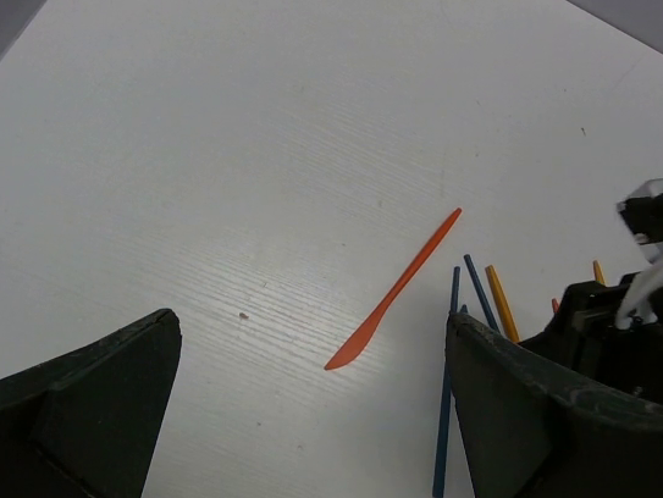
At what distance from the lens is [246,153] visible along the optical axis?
40.3 centimetres

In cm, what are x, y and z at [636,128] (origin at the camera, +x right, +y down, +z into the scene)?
(34.0, -13.4, 53.6)

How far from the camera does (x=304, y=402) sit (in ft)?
1.155

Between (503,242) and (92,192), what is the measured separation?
1.152 feet

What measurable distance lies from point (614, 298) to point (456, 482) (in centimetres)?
19.5

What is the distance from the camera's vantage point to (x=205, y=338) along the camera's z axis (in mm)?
348

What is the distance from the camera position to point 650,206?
0.234 meters

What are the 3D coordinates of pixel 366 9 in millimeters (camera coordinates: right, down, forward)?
(35, -240, 487)

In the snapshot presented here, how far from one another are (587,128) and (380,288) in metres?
0.308

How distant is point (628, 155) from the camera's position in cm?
52.0

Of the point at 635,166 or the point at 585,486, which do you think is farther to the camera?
the point at 635,166

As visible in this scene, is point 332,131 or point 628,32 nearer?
point 332,131

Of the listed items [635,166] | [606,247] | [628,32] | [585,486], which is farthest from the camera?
[628,32]

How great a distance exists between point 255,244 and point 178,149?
0.100 meters

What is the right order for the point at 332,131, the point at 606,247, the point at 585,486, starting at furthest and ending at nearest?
the point at 606,247 → the point at 332,131 → the point at 585,486

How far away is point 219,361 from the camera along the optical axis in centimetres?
34.5

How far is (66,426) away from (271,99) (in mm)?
378

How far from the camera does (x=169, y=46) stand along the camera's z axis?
0.416 metres

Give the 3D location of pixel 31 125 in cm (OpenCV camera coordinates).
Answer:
(-22.9, -9.4, 36.4)

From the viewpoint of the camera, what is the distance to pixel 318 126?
1.409ft

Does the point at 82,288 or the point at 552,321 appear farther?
the point at 82,288

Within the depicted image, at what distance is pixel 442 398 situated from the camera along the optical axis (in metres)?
0.380

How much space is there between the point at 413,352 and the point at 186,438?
0.604 feet
